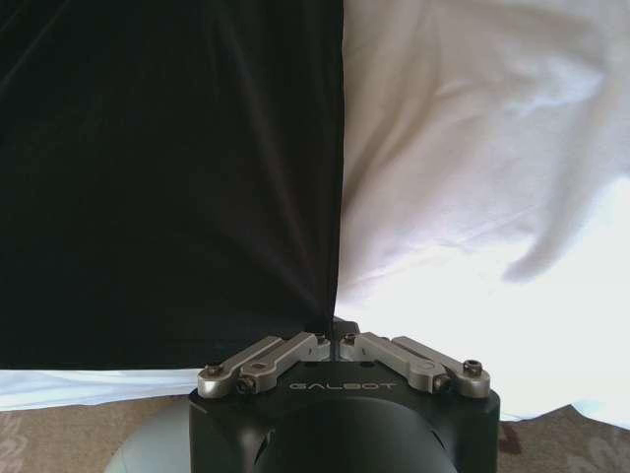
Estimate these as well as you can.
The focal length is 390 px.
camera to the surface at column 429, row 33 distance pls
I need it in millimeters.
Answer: Estimated at 262 mm.
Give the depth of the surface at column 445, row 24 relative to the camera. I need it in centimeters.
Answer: 26.0 cm from the camera.
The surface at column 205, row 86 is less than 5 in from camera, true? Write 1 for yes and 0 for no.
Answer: 0
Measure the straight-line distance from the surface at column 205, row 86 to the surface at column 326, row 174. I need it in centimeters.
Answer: 11.5 cm
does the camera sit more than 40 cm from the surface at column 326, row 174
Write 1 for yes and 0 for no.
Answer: 0
